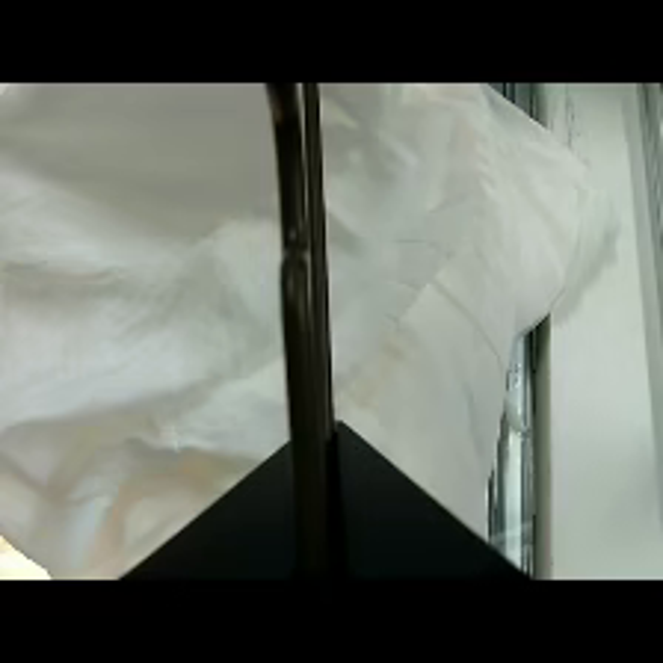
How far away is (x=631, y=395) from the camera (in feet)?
1.258

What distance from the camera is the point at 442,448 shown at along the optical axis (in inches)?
12.55

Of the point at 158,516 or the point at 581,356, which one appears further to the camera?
the point at 581,356

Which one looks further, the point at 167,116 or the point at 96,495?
the point at 167,116

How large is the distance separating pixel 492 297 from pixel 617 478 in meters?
0.110

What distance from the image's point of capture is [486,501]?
1.069 ft

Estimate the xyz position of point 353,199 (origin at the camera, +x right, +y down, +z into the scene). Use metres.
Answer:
(0.023, -0.075, 0.372)

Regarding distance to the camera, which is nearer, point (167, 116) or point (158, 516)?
point (158, 516)

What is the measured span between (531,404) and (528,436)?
0.063 feet

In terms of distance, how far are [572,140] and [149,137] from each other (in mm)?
276

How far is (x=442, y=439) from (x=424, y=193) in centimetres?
14.0

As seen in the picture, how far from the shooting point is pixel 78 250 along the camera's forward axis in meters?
0.331

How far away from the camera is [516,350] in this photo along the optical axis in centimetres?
38.3

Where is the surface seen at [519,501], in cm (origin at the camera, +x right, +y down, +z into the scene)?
(10.1, 7.6, 34.0)

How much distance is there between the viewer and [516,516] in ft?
1.104

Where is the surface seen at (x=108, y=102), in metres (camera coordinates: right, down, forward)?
(-0.106, -0.128, 0.376)

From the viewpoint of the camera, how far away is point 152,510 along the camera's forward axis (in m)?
0.277

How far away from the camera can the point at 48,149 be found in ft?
1.151

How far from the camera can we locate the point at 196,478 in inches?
11.21

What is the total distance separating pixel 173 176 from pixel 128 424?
141mm
